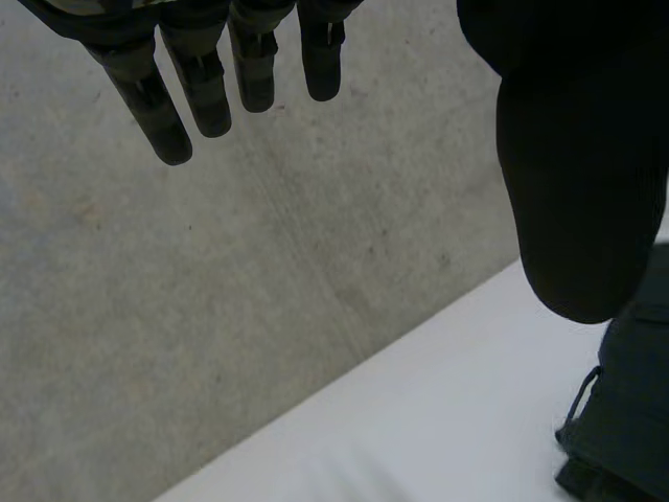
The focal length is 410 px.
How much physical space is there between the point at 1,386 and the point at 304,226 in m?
0.463

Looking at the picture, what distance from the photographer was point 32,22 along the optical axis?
1.836 ft

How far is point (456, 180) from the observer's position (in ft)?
2.418

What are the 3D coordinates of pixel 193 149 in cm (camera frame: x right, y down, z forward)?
(-21.2, -15.8, 61.3)

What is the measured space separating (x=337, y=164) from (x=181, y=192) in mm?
248

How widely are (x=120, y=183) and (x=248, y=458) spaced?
0.422 metres

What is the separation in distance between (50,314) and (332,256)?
0.407 meters

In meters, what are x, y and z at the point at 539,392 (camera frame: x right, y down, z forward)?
(0.185, 0.125, 0.369)

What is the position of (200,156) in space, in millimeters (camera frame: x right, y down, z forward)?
(-203, -148, 616)

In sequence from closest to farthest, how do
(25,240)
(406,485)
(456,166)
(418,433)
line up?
(406,485)
(418,433)
(25,240)
(456,166)

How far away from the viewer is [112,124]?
0.583 meters

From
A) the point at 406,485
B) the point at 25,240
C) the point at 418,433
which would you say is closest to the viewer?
the point at 406,485

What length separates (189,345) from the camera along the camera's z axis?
0.600 metres

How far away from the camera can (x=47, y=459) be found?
21.44 inches

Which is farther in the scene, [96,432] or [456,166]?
[456,166]

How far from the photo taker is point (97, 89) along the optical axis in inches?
22.82

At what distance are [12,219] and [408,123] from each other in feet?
2.010

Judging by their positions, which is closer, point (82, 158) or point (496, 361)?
point (496, 361)

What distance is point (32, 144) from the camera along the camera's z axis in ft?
1.820

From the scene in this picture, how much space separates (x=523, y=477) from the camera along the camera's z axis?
0.292 m

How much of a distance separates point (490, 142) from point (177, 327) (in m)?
0.632

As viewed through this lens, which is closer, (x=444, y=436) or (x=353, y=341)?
(x=444, y=436)

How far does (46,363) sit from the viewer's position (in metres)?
0.549
